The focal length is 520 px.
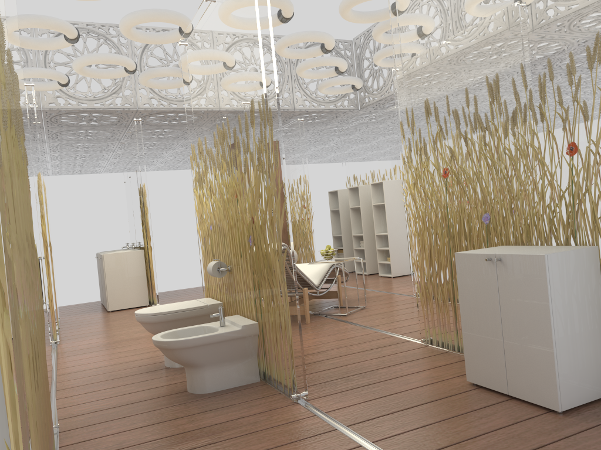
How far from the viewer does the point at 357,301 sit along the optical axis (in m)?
6.01

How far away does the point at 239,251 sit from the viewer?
3.45 metres

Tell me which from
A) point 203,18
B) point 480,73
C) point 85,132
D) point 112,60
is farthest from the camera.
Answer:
point 85,132

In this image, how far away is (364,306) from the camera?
18.5 feet

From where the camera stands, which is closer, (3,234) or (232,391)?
(3,234)

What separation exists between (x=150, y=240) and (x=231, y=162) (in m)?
4.13

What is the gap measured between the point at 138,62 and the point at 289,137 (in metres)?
2.57

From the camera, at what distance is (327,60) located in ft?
22.3

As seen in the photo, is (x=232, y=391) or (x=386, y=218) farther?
(x=386, y=218)

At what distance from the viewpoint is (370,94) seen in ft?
28.4

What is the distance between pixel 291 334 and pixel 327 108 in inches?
251

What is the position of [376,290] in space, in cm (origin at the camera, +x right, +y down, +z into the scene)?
(98, 85, 674)

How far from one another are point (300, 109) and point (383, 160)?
159cm

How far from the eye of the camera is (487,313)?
2677mm

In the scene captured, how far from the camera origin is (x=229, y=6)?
10.4 feet

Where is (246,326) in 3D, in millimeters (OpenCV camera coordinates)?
(-329, 620, 3186)

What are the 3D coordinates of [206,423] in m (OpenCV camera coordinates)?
(-0.48, 1.01, 2.66)

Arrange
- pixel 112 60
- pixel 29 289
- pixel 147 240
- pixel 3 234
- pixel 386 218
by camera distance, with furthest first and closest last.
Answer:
pixel 386 218
pixel 147 240
pixel 112 60
pixel 29 289
pixel 3 234

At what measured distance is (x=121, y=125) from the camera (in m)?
8.32

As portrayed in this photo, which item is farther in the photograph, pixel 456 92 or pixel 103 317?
pixel 103 317

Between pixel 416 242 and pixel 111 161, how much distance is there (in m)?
9.92

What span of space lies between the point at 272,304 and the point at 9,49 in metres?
1.82

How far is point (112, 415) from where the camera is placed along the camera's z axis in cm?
292
